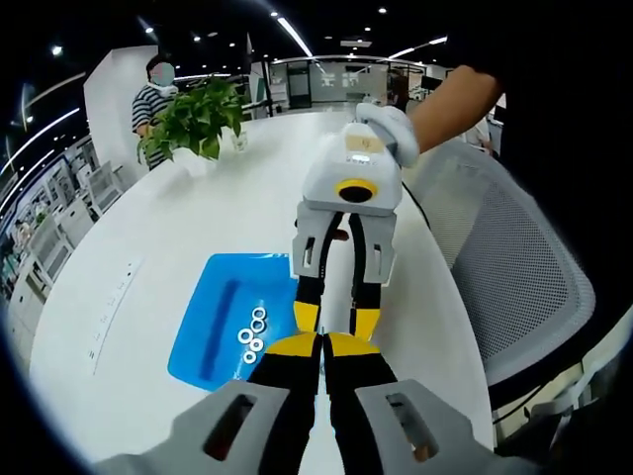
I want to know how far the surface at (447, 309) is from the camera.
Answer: Close to 22.7 centimeters.
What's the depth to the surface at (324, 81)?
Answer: Roughly 473.0 centimeters from the viewpoint.
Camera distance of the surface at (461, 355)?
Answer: It's roughly 17.5 centimeters from the lens.
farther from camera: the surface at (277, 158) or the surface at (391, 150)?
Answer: The surface at (277, 158) is farther.
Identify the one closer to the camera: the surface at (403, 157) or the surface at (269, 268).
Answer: Pretty sure it's the surface at (403, 157).
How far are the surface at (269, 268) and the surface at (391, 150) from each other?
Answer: 19.7 centimeters
